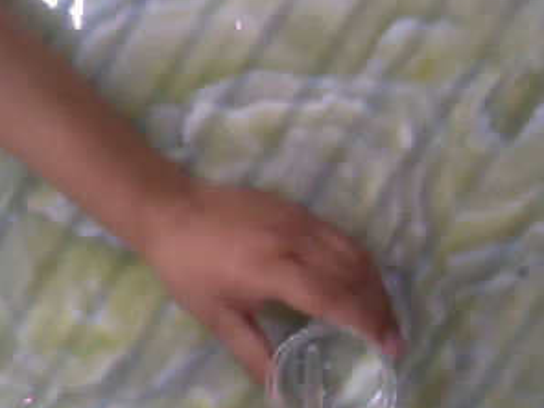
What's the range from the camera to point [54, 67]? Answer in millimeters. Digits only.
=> 485
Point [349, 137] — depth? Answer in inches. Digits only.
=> 20.8
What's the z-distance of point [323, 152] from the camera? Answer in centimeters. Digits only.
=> 53.0
